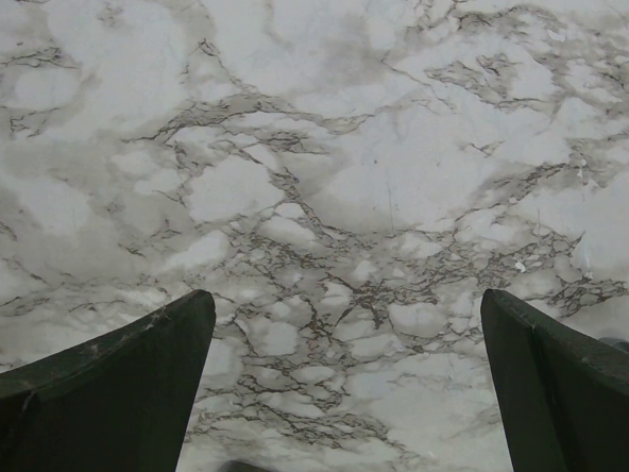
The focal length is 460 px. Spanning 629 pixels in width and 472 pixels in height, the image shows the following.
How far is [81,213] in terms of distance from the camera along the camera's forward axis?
29.3 cm

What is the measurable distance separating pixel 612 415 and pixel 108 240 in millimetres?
283

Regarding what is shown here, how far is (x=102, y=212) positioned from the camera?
294 mm

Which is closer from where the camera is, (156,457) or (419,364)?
(156,457)

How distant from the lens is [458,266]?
1.002 feet

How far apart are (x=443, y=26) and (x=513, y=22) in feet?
0.18

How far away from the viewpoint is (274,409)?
0.943 ft

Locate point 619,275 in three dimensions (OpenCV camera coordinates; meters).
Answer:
(0.226, 0.029, 0.313)

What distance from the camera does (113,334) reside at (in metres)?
0.11

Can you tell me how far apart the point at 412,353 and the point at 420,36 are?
0.22 m

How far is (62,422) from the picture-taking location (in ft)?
0.26

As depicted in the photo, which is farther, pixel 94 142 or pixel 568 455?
pixel 94 142

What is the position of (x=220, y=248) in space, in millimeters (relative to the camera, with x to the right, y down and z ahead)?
(-57, 8, 296)

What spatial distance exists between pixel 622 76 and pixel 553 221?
0.13 metres

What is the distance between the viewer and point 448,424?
293 millimetres

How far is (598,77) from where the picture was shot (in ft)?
1.08

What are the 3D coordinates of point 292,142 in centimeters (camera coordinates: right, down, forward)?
(-1.3, -6.1, 30.7)

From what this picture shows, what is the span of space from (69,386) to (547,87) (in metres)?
0.35

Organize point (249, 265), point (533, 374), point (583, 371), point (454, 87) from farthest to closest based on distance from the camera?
1. point (454, 87)
2. point (249, 265)
3. point (533, 374)
4. point (583, 371)

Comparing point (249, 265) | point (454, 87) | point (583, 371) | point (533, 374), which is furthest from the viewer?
point (454, 87)

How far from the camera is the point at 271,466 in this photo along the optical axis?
0.931 ft

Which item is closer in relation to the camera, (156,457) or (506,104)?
(156,457)

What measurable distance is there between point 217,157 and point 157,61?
7.2 cm
